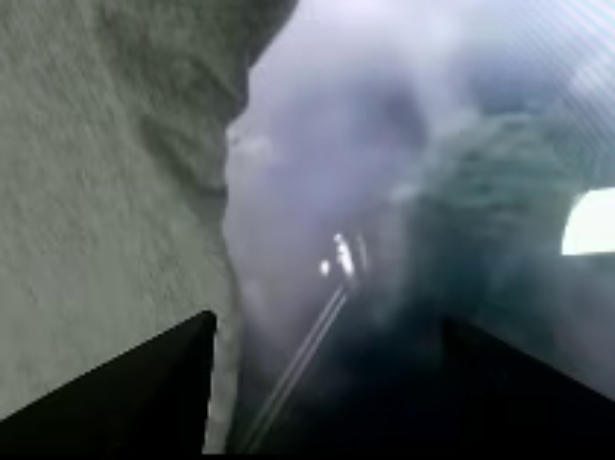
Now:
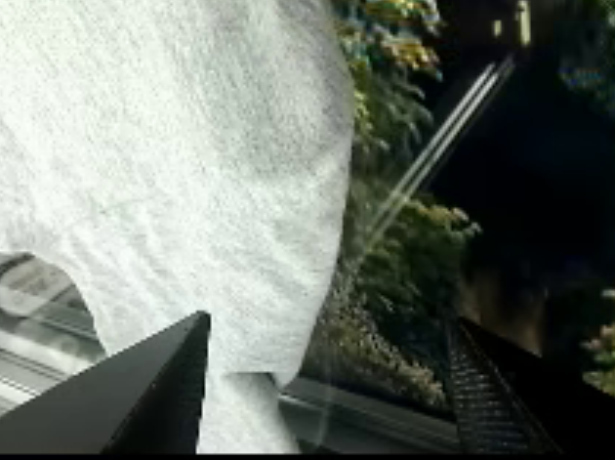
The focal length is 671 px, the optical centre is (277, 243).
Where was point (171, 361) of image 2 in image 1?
on the gripper
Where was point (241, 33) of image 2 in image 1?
[174, 264]
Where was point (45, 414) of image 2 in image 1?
on the gripper
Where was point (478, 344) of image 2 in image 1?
on the gripper
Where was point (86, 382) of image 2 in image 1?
on the gripper
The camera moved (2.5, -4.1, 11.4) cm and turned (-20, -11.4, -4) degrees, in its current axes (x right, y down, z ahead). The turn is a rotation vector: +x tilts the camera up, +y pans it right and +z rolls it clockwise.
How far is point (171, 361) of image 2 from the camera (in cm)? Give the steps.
In image 1: it moves with the camera, so can't triangulate
Depth ≈ 13.9 cm
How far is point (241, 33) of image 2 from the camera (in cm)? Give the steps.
In image 1: (174, 264)
Lens distortion: small
Without the rotation = (174, 264) rotated by (20, 11.4, 4) degrees = (315, 20)
Disparity in x = 315 - 241 = 74 px
Pixels from centre = 315 - 277 = 38 px
Depth = (focal length × move right - pixels from centre × move ahead) / disparity = (671 × 2.5 - 38 × 11.4) / 74 = (1677.5 - 433.2) / 74 = 1244.3 / 74 = 16.8 cm
